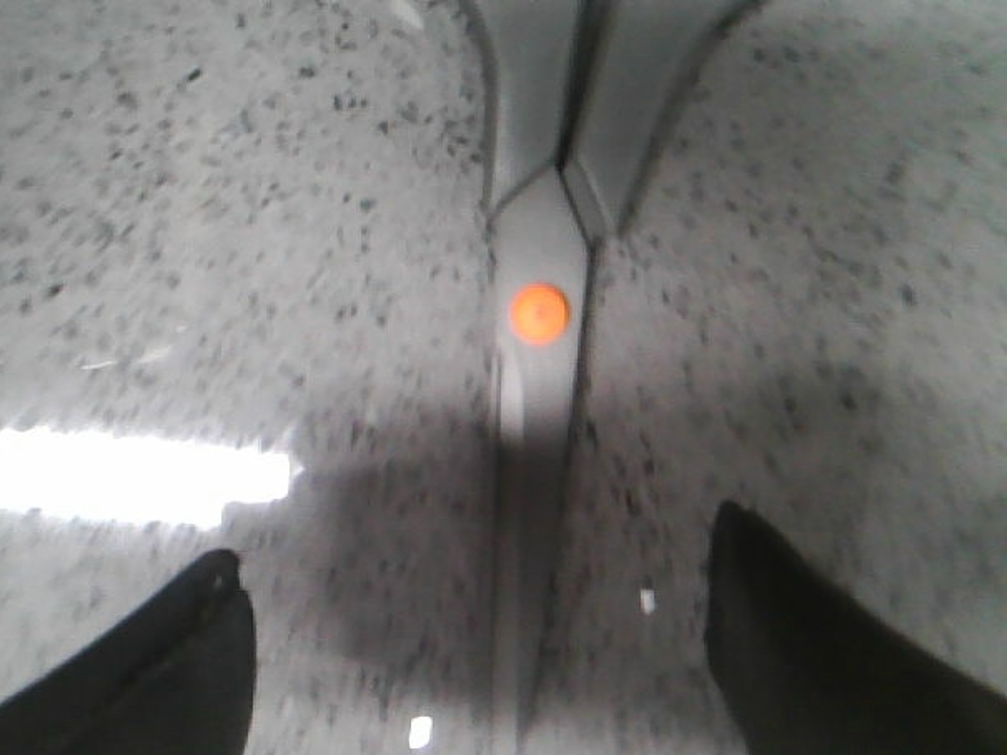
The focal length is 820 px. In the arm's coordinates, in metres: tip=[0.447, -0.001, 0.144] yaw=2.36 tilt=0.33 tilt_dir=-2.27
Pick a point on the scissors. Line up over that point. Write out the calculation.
Scissors: at (583, 75)
Where the gripper would land: (492, 557)
Gap right in the picture ~ 0.016 m
Gap up in the picture ~ 0.081 m
Picture right, in the arm's axes = (cos(yaw), sin(yaw)) = (cos(2.36), sin(2.36)) = (-0.710, 0.704)
Picture up, in the arm's axes = (-sin(yaw), cos(yaw)) = (-0.704, -0.710)
Move = gap right * picture right + gap up * picture up = 0.016 * (-0.710, 0.704) + 0.081 * (-0.704, -0.710) = (-0.068, -0.046) m
Target = tip + move = (0.447, -0.001) + (-0.068, -0.046) = (0.379, -0.047) m
Length of the move = sqrt((-0.068)**2 + (-0.046)**2) = 0.082 m
Lined up already (within 0.02 m)? 0.082 >= 0.02, so no
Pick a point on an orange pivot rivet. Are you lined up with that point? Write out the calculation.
Orange pivot rivet: at (538, 306)
Where the gripper would land: (492, 557)
Gap right in the picture ~ 0.008 m
Gap up in the picture ~ 0.043 m
Picture right, in the arm's axes = (cos(yaw), sin(yaw)) = (cos(2.36), sin(2.36)) = (-0.710, 0.704)
Picture up, in the arm's axes = (-sin(yaw), cos(yaw)) = (-0.704, -0.710)
Move = gap right * picture right + gap up * picture up = 0.008 * (-0.710, 0.704) + 0.043 * (-0.704, -0.710) = (-0.036, -0.025) m
Target = tip + move = (0.447, -0.001) + (-0.036, -0.025) = (0.411, -0.026) m
Length of the move = sqrt((-0.036)**2 + (-0.025)**2) = 0.044 m
Lined up (within 0.02 m)? 0.044 >= 0.02, so no
